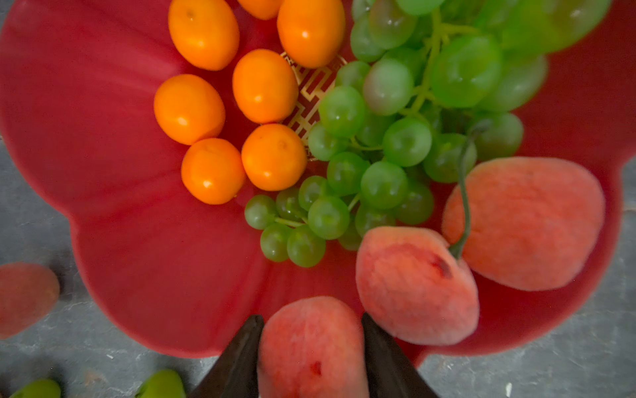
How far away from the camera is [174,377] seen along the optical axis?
0.153 m

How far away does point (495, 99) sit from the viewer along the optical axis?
7.3 centimetres

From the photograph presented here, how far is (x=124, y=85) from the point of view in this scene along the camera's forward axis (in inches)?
4.60

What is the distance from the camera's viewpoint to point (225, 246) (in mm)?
127

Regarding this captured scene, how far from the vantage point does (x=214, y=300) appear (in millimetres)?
112

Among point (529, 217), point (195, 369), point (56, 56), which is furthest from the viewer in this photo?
point (195, 369)

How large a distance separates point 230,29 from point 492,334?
6.60 inches

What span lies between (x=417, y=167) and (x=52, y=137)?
0.166 m

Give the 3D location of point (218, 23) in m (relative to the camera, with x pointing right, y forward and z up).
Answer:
(-0.044, 0.104, 0.076)

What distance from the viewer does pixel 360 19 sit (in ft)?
0.323

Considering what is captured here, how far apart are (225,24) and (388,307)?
0.443 feet

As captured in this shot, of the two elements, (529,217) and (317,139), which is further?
(317,139)

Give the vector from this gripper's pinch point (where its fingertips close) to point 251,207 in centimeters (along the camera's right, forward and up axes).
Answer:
(-3.1, 2.8, 4.6)

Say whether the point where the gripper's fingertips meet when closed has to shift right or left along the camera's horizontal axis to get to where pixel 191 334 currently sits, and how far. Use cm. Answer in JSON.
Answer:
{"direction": "left", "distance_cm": 5.4}

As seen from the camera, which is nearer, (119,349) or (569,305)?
(569,305)

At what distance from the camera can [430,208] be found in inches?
3.84

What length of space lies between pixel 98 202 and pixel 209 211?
0.049 m

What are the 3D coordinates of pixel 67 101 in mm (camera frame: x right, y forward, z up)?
(-115, 105, 43)

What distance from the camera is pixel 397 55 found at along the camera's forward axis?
0.091 metres

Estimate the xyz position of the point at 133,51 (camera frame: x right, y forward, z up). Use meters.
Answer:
(-0.092, 0.115, 0.071)

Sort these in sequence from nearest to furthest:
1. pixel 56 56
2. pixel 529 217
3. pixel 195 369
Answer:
pixel 529 217 → pixel 56 56 → pixel 195 369

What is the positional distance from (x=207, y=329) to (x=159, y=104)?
10.4cm

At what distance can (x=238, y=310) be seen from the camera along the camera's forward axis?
4.30 inches

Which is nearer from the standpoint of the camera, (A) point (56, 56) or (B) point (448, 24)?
(B) point (448, 24)

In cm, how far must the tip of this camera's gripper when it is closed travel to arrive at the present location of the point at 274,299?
2.7

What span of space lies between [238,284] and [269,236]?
0.030 meters

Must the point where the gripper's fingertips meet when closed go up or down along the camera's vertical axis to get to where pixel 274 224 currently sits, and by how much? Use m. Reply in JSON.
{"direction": "up", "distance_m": 0.037}
